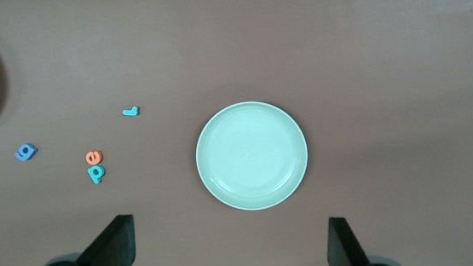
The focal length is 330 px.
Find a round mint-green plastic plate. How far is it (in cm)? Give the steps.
Pixel: (250, 153)
Endpoints: (196, 155), (307, 155)
Size in the image = 307 - 196 = 111 px
Physical size ≈ 19.9 cm
Depth = focal length · physical size / size in the image = 330 · 19.9 / 111 = 59.2 cm
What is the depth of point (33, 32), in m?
0.586
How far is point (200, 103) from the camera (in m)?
0.602
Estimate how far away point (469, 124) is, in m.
0.609
